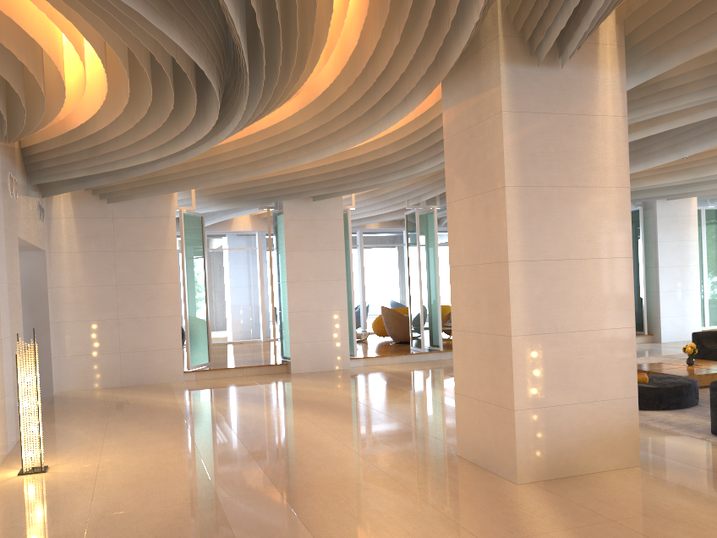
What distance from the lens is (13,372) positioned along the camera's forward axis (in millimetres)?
9457

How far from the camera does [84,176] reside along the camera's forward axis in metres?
12.4

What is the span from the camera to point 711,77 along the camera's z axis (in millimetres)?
7405

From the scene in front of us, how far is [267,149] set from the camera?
36.6 feet

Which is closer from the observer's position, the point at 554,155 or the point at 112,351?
the point at 554,155

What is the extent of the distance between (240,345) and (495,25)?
16.3m

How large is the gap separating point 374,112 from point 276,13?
199 centimetres

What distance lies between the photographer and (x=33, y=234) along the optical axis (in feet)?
40.1

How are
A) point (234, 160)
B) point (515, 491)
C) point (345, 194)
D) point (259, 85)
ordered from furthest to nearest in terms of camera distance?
point (345, 194) → point (234, 160) → point (259, 85) → point (515, 491)

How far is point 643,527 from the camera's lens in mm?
4908

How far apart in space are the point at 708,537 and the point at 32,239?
10.7 m

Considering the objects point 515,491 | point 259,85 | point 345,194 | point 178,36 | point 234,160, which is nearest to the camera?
point 178,36

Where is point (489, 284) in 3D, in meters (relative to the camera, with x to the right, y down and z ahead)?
(1.16, 0.14, 6.53)

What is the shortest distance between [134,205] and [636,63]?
10603 mm

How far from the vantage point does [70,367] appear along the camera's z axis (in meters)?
14.5

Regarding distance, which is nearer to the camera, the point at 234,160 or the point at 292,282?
the point at 234,160

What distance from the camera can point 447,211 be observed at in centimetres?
738

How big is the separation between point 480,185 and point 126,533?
4.01m

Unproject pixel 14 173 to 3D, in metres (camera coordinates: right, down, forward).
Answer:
(-4.64, -1.28, 10.60)

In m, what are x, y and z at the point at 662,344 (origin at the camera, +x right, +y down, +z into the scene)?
(7.30, 1.81, 17.50)

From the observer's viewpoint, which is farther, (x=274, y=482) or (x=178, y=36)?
(x=274, y=482)

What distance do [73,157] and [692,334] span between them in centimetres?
1098

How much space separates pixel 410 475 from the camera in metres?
6.66
